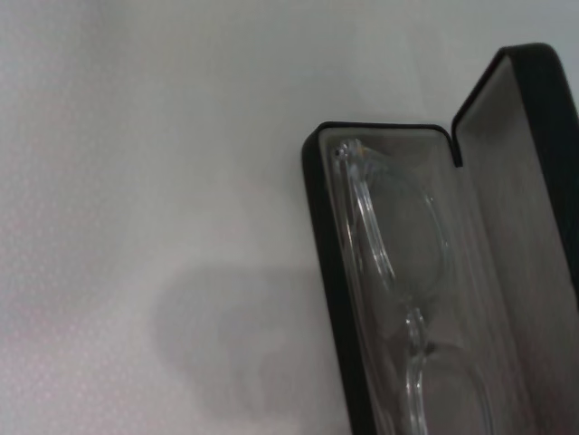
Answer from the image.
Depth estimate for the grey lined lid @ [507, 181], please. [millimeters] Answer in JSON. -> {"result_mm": 191}
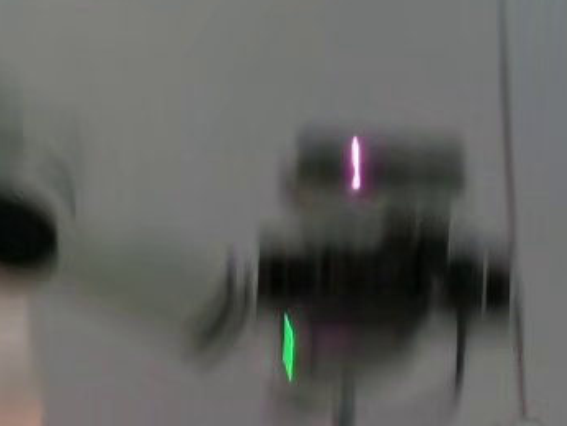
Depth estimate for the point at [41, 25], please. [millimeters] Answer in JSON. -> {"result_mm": 777}
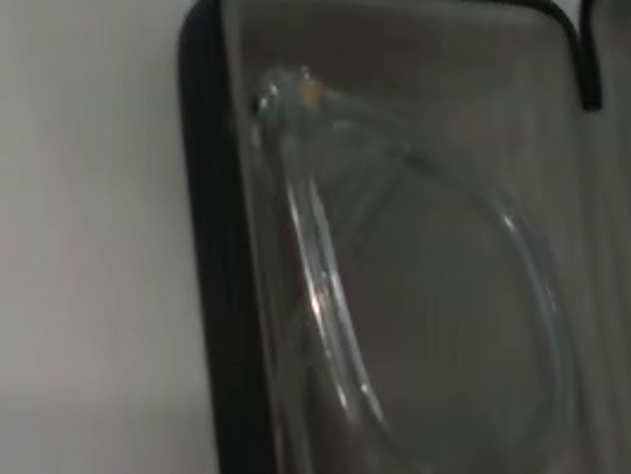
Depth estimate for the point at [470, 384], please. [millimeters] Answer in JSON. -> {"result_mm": 215}
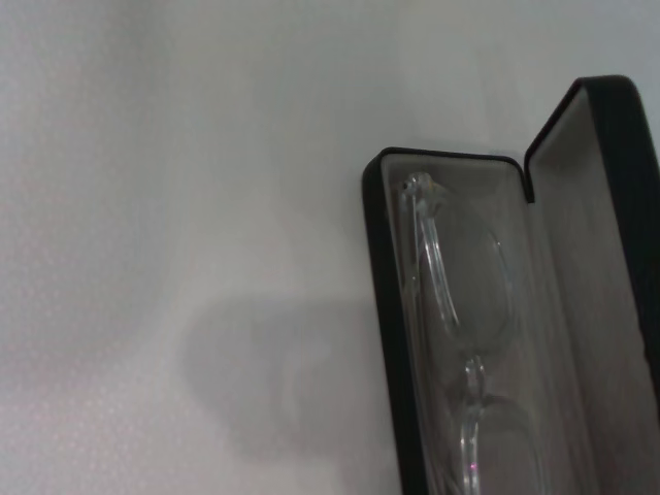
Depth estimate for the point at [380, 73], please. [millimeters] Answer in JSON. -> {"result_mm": 251}
